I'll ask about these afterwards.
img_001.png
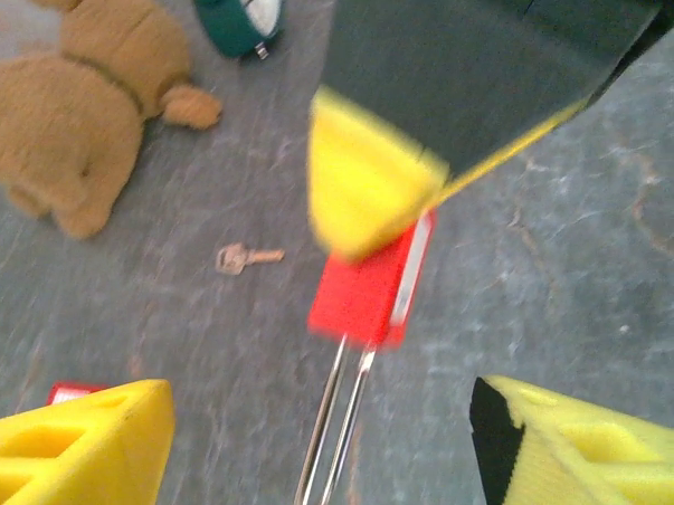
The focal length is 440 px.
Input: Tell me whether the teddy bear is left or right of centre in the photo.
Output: left
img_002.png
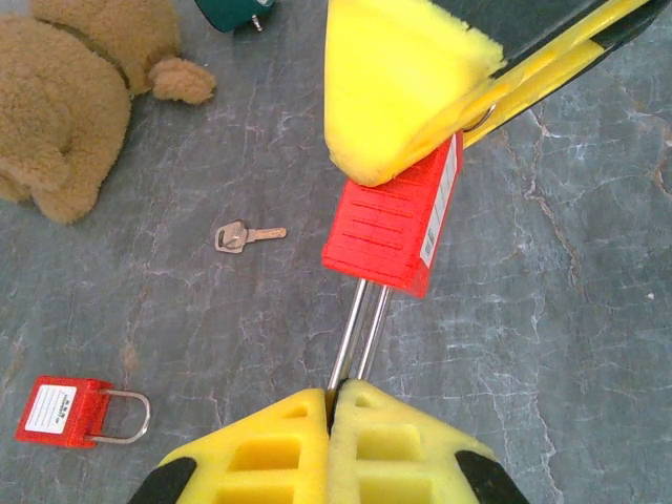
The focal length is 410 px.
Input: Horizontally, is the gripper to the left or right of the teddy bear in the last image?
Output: right
